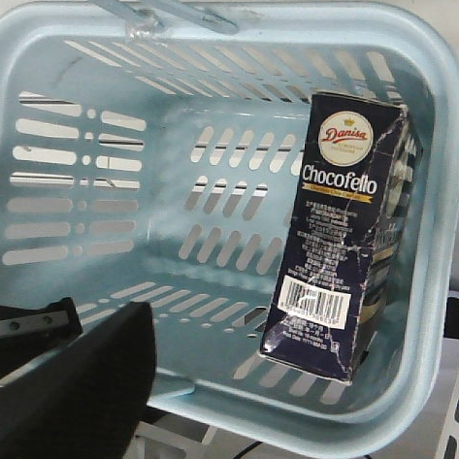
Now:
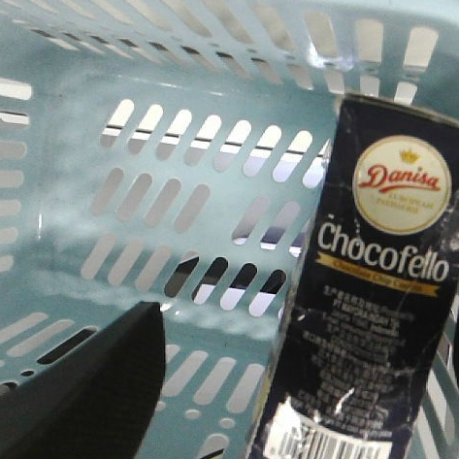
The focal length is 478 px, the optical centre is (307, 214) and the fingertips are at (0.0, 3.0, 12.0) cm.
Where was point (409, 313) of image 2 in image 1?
[354, 212]
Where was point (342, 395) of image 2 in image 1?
[317, 263]
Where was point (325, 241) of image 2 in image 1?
[306, 175]
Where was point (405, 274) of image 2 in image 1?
[349, 188]
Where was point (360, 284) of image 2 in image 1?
[324, 197]
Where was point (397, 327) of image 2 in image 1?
[346, 220]
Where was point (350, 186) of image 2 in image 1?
[317, 142]
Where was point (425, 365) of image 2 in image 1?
[367, 245]
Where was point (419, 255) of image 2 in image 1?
[356, 177]
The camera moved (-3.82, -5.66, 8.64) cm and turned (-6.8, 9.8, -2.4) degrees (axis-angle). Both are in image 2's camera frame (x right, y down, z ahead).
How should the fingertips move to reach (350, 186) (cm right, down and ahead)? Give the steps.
In image 1: (317, 142)
Lens distortion: small
With the camera's turn undone = (317, 142) rotated by (6.8, -9.8, 2.4) degrees = (238, 80)
Parallax in x = 238 − 350 = -112 px
Pixels from centre = 238 − 307 = -69 px
Depth = (focal length × move right − pixels from centre × move ahead) ÷ parallax = (478 × (-3.82) − (-69) × 8.64) ÷ (-112) = (-1825.96 − (-596.16)) ÷ (-112) = -1229.8 ÷ (-112) = 11.0 cm
Right of the camera = (x − centre x) × depth ÷ focal length = (350 − 307) × 11.0 ÷ 478 = 1.0 cm
Down from the camera = (y − centre y) × depth ÷ focal length = (186 − 214) × 11.0 ÷ 478 = -0.6 cm
From the fingertips = (right, down, depth) − fingertips = (1.0, -0.6, 11.0) − (0.0, 3.0, 12.0) = (1.0, -3.6, -1.0) cm
Is that point where the fingertips would close? no
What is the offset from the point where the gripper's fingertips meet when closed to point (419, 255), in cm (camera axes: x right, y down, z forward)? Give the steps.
In image 1: (356, 177)
Lens distortion: small
With the camera's turn undone = (356, 177) rotated by (6.8, -9.8, 2.4) degrees = (277, 120)
Parallax in x = 277 − 419 = -142 px
Pixels from centre = 277 − 307 = -30 px
Depth = (focal length × move right − pixels from centre × move ahead) ÷ parallax = (478 × (-3.82) − (-30) × 8.64) ÷ (-142) = (-1825.96 − (-259.2)) ÷ (-142) = -1566.76 ÷ (-142) = 11.0 cm
Right of the camera = (x − centre x) × depth ÷ focal length = (419 − 307) × 11.0 ÷ 478 = 2.6 cm
Down from the camera = (y − centre y) × depth ÷ focal length = (255 − 214) × 11.0 ÷ 478 = 0.9 cm
From the fingertips = (right, down, depth) − fingertips = (2.6, 0.9, 11.0) − (0.0, 3.0, 12.0) = (2.6, -2.1, -1.0) cm
Is that point where the fingertips would close? no
